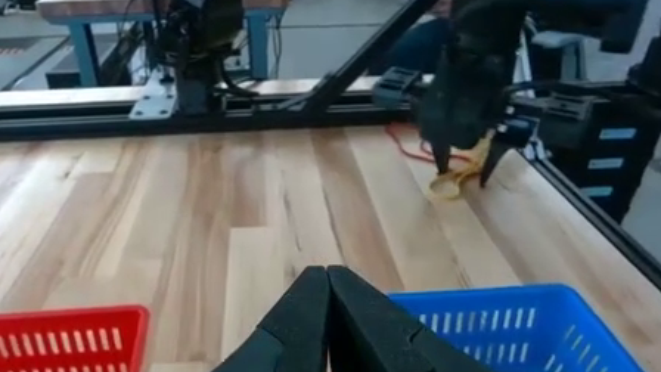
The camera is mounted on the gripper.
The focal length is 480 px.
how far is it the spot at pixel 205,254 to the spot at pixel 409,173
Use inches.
Approx. 9.1 in
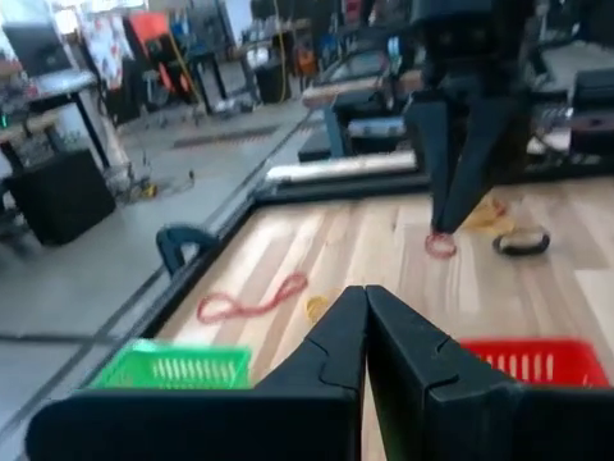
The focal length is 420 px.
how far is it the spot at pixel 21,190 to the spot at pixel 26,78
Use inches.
Approx. 53.4 in
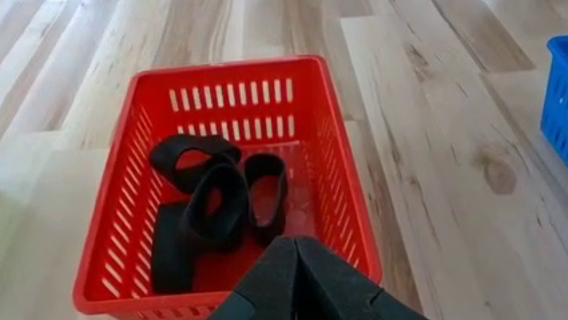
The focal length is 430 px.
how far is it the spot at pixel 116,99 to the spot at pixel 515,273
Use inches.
Approx. 11.4 in
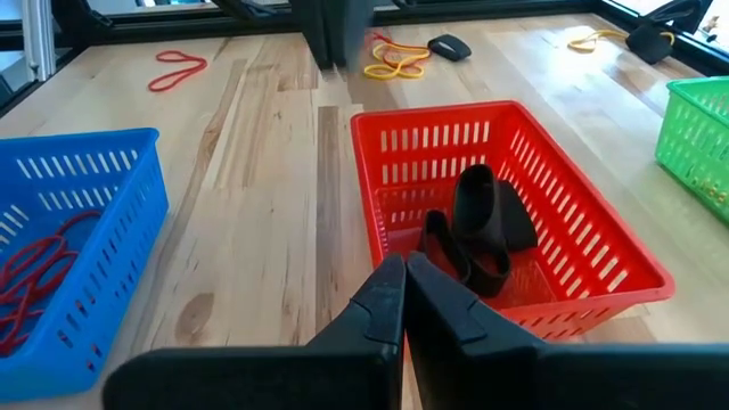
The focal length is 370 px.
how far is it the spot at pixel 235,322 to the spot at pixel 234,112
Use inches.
Approx. 9.2 in
